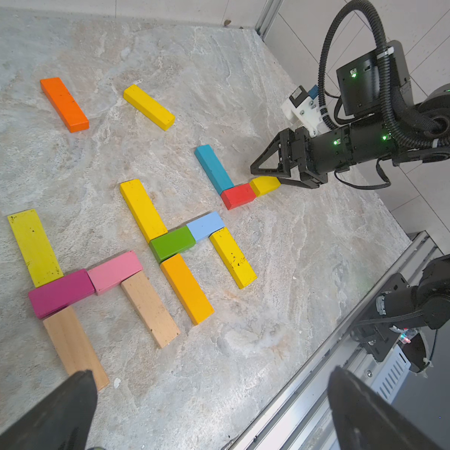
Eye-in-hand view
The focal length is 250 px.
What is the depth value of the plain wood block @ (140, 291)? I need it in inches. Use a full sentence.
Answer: From the lens, the plain wood block @ (140, 291) is about 12.3 in away.
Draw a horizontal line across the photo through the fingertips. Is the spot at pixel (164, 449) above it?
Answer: No.
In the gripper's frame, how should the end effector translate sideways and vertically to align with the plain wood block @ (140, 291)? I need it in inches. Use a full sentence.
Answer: In the end effector's frame, pointing the fingers straight at the plain wood block @ (140, 291) calls for a shift of 3.6 in to the left and 4.3 in down.
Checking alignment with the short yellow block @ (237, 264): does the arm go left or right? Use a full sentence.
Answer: To grasp the short yellow block @ (237, 264), the jaws have to slide right.
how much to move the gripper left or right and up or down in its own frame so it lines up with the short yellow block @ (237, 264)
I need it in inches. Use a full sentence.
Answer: The sideways and vertical offset from the gripper's axis to the short yellow block @ (237, 264) is 1.4 in to the right and 4.7 in down.
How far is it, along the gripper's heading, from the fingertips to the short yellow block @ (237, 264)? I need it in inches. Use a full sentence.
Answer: The forward offset of the short yellow block @ (237, 264) from the gripper's fingertips along the gripper's pointing direction is 10.1 in.
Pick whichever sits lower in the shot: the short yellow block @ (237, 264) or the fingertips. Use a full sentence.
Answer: In the shot, the fingertips appear lower than the short yellow block @ (237, 264).
